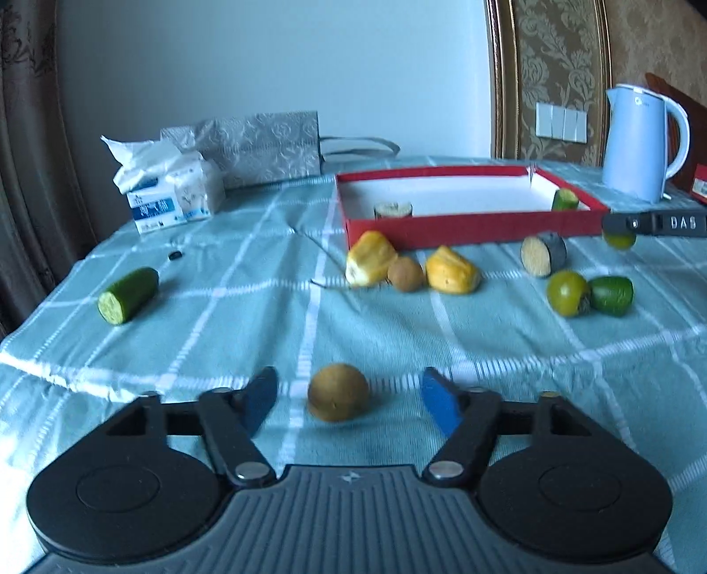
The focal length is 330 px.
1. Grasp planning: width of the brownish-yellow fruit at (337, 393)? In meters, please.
0.03 m
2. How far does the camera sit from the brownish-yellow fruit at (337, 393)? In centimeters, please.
15 cm
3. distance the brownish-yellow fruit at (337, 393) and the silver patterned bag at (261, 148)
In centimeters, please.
49 cm
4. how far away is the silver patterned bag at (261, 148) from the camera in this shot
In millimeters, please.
512 mm
